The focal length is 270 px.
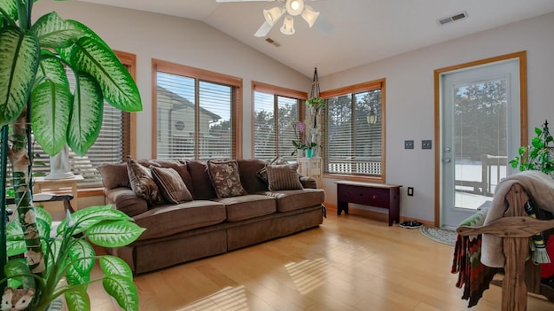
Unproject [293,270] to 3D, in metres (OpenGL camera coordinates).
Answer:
(0.15, -1.03, -2.46)

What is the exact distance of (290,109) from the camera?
5402 millimetres

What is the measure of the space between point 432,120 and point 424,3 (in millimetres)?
1533

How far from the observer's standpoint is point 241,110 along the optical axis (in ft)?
14.9

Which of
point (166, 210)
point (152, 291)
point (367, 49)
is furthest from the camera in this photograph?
point (367, 49)

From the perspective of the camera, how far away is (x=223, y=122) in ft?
14.7

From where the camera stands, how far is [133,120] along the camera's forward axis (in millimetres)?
3478

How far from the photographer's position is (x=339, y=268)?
250 cm

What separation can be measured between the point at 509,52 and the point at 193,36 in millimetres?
4054

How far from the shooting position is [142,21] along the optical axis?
3526mm

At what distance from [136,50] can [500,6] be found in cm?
420

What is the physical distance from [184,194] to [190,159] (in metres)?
1.18

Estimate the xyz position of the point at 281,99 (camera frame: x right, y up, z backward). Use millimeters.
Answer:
(84, 1063, -5219)

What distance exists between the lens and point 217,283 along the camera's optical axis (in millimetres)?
2217

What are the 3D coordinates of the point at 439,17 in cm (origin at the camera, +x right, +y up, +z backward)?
(189, 162, -319)

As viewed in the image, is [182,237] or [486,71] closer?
[182,237]

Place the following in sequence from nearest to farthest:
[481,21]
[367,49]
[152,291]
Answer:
[152,291]
[481,21]
[367,49]

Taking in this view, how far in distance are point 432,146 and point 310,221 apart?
6.55 feet

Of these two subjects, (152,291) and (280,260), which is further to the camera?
(280,260)

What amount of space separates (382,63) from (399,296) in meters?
3.54

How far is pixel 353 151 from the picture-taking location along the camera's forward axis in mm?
4950

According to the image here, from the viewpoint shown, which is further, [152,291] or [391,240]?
[391,240]

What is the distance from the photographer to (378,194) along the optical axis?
4069 mm
